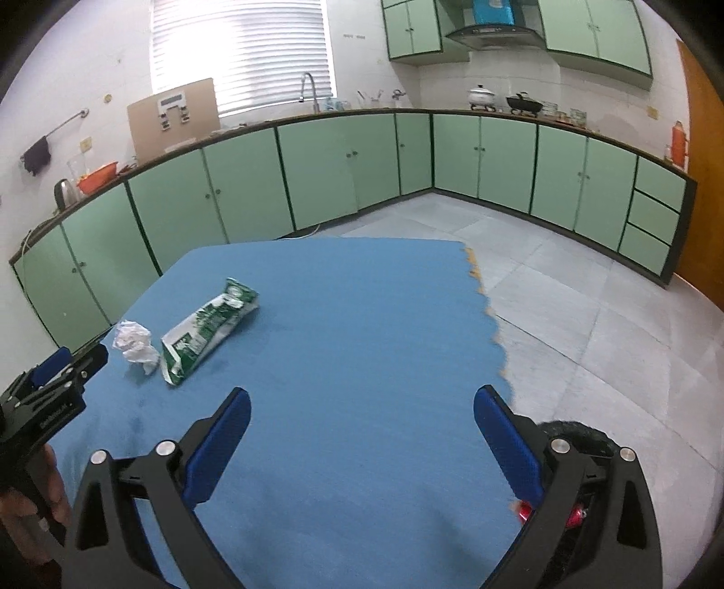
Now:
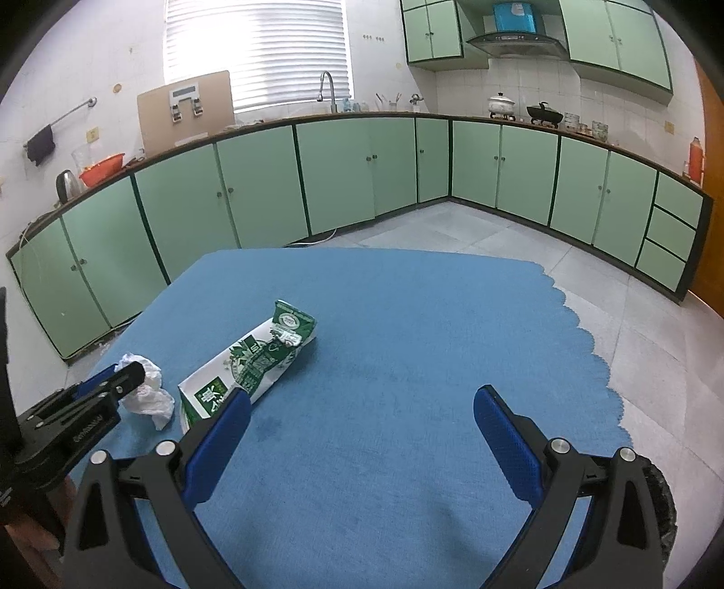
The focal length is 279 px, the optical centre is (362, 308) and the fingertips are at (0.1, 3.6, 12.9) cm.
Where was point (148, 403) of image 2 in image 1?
[142, 355]
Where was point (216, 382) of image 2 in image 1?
[186, 336]
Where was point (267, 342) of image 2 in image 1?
[219, 306]
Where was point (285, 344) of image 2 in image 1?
[231, 307]
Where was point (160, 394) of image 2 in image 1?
[150, 348]
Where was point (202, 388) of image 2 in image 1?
[177, 340]
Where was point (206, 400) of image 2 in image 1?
[179, 349]
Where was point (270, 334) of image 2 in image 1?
[222, 300]
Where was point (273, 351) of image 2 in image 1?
[224, 312]
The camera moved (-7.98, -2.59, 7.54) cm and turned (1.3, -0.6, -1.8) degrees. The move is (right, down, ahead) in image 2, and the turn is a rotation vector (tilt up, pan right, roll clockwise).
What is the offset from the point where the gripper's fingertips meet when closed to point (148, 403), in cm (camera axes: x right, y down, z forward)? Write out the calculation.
Match in image 1: (142, 355)
Lens distortion: too large to triangulate
Depth ≈ 15.7 cm
Right of the camera ≈ -16.5 cm
Down from the camera ≈ 7.4 cm
Offset = (right, down, depth) − fingertips = (-16.5, 7.4, 15.7) − (0.1, 3.6, 12.9) = (-16.6, 3.8, 2.8) cm
If I closed now, would that point be between the fingertips? no
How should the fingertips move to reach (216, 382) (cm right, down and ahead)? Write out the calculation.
Match in image 1: (186, 336)
Lens distortion: too large to triangulate
Depth ≈ 18.2 cm
Right of the camera ≈ -10.9 cm
Down from the camera ≈ 5.5 cm
Offset = (right, down, depth) − fingertips = (-10.9, 5.5, 18.2) − (0.1, 3.6, 12.9) = (-11.0, 1.9, 5.3) cm
If I closed now, would that point be between the fingertips? no
